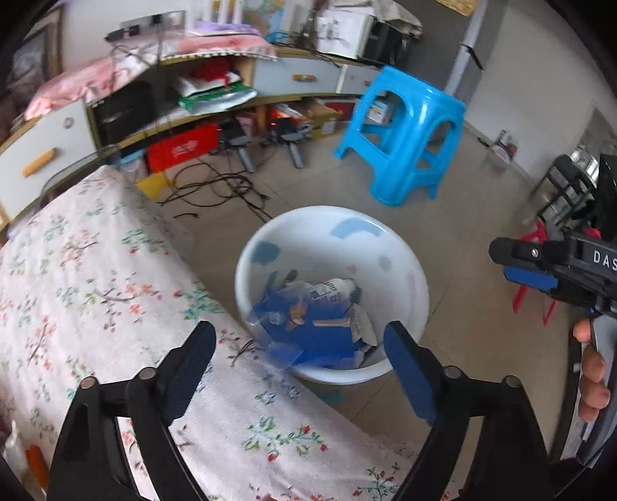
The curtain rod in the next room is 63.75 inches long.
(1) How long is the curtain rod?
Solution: The curtain rod is 63.75 inches long.
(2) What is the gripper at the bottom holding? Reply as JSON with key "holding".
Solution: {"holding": null}
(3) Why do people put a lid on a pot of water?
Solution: To make it boil faster
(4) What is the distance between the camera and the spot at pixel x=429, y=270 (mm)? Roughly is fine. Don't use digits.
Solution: Seven hundred twelve millimetres
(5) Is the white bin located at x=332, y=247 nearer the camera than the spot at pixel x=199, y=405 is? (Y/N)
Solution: N
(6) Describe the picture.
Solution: An open gripper is above a floral cloth and a white bin with blue and white items inside, with a second hand-held gripper at the right and a cluttered room behind.
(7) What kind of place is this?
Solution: It looks like a cluttered indoor room with a tiled floor.
